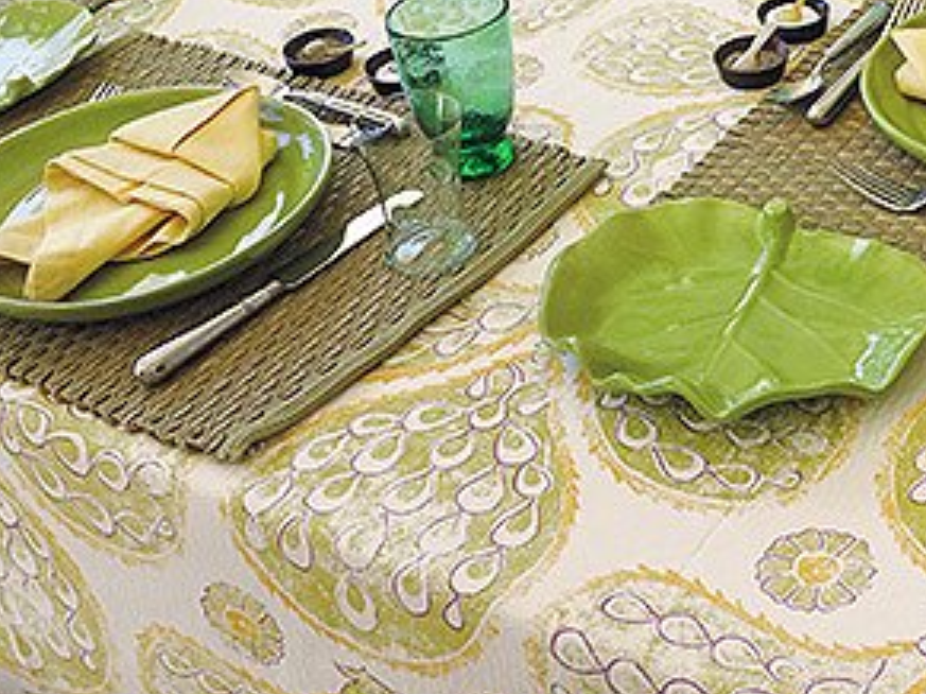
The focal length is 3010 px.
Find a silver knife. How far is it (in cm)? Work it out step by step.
Position in the image: (262, 297)
Edges: (135, 377), (415, 192)
Size in pixels = sqrt((415 - 135)^2 + (377 - 192)^2) = 336 px
True size ≈ 21.4 cm
Depth = focal length * true size / size in pixels = 3010 * 21.4 / 336 = 191.7 cm
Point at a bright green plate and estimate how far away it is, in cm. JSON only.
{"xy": [736, 307], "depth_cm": 192.1}
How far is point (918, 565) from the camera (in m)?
1.757
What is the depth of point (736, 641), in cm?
171.8
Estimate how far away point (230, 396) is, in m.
1.897
